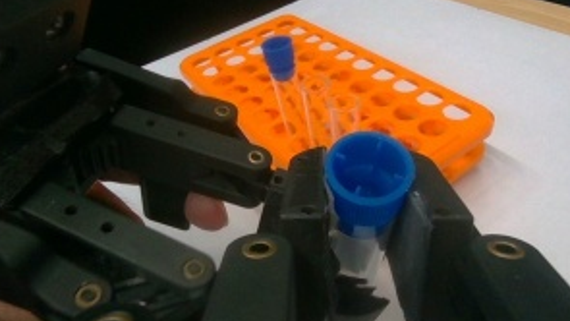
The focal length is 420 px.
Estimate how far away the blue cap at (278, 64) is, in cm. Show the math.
Real size ≈ 2.1 cm
Edge pixels: (276, 37), (280, 79)
Size in pixels = √((280 - 276)² + (79 - 37)²) = 42 px
Distance = focal length × real size / size in pixels = 420 × 2.1 / 42 = 21.0 cm
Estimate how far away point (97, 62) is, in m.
0.137
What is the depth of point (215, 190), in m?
0.136
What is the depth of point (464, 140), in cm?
24.9
